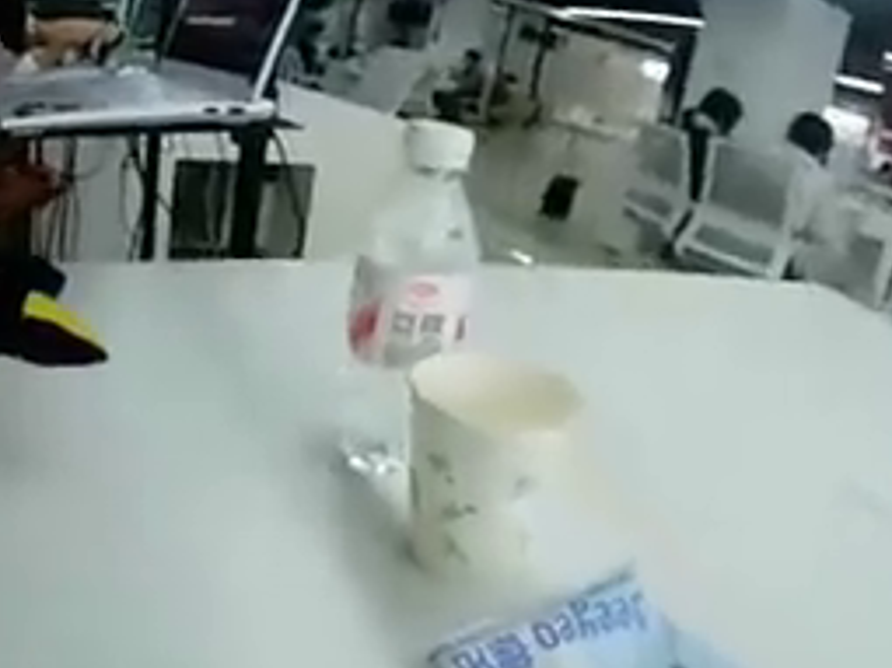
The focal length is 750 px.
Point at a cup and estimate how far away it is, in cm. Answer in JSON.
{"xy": [491, 421], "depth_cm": 28.6}
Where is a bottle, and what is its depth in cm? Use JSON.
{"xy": [421, 253], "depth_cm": 33.1}
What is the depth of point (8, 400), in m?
0.354
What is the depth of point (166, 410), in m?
0.388
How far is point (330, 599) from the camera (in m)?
0.287
